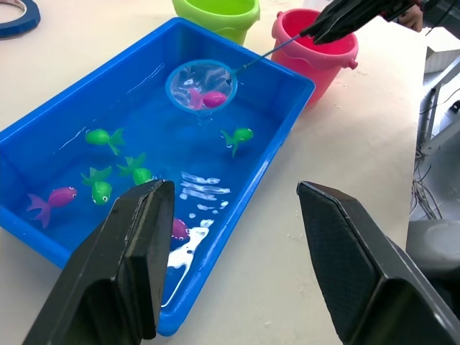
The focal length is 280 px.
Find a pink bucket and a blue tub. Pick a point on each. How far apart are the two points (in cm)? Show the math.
Pink bucket: at (320, 62), depth ≈ 33.1 cm
Blue tub: at (221, 182), depth ≈ 28.7 cm
Gap across the image ≈ 18.5 cm
Depth gap = 33.1 - 28.7 = 4.4 cm
Distance = sqrt(gap across the image^2 + depth gap^2) = sqrt(18.5^2 + 4.4^2) = 19.0 cm
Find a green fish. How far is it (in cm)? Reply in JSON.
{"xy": [101, 190], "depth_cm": 25.1}
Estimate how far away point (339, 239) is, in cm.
6.8
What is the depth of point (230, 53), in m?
0.322
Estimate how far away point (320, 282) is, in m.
0.080
